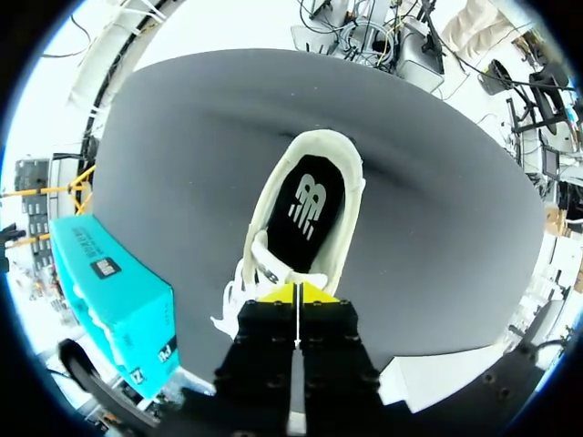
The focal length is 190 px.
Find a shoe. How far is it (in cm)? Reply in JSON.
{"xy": [304, 218], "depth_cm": 18.0}
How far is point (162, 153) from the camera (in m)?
0.241
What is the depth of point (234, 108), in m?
0.219
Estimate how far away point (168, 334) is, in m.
0.258
